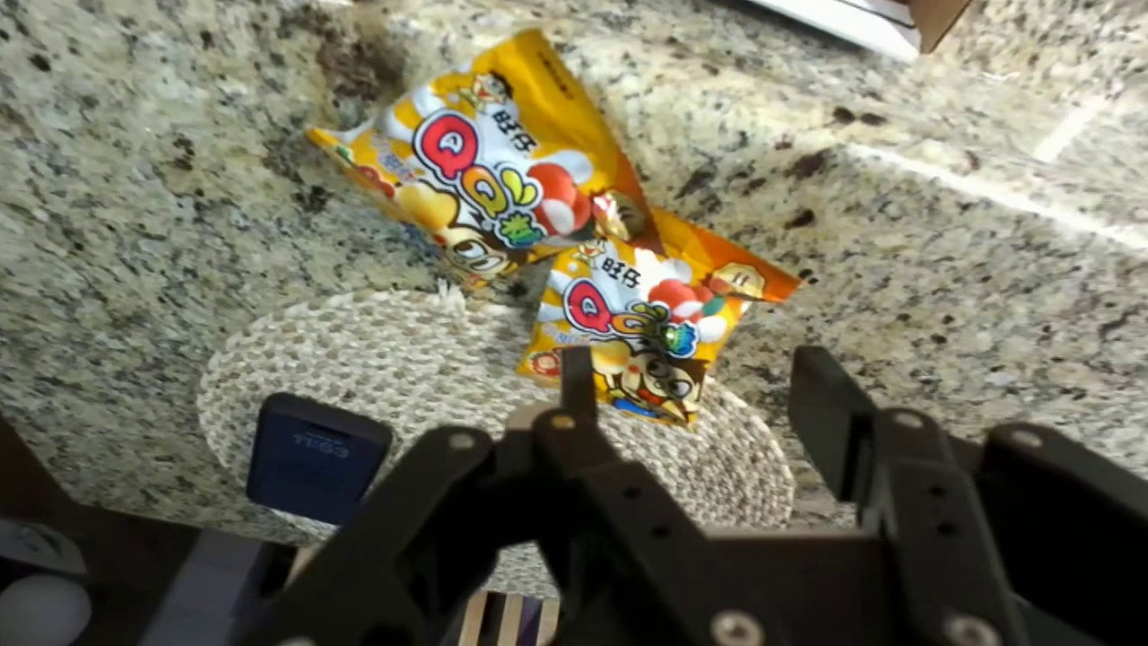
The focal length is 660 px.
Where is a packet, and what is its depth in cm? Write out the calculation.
Location: (488, 160)
Endpoints: (436, 78), (522, 264)
Apparent size = √((522 − 436)² + (264 − 78)²) = 205 px
Real size ≈ 7.2 cm
Distance = focal length × real size ÷ apparent size = 660 × 7.2 ÷ 205 = 23.2 cm
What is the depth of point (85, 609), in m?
2.411
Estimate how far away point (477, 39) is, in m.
0.212
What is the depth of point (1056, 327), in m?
0.281
